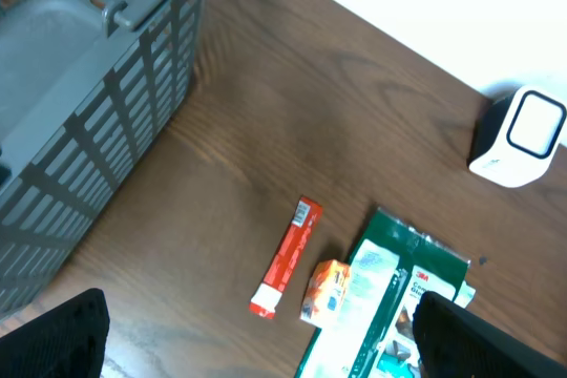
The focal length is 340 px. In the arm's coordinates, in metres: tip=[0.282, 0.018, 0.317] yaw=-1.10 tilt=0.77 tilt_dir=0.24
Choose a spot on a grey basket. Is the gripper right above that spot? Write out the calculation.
Grey basket: pixel (32, 193)
Where the gripper would land: (203, 293)
Gap right in the image ~ -0.119 m
Gap up in the image ~ 0.060 m
Image right, in the arm's axes = (cos(yaw), sin(yaw)) = (cos(-1.10), sin(-1.10)) = (0.454, -0.891)
Image up, in the arm's axes = (-sin(yaw), cos(yaw)) = (0.891, 0.454)
Move = gap right * image right + gap up * image up = -0.119 * (0.454, -0.891) + 0.060 * (0.891, 0.454) = (-0.001, 0.133) m
New position = tip + move = (0.282, 0.018) + (-0.001, 0.133) = (0.281, 0.151) m
Length of the move = sqrt((-0.001)**2 + 0.133**2) = 0.133 m
Lined up (within 0.02 m)? 0.133 >= 0.02, so no
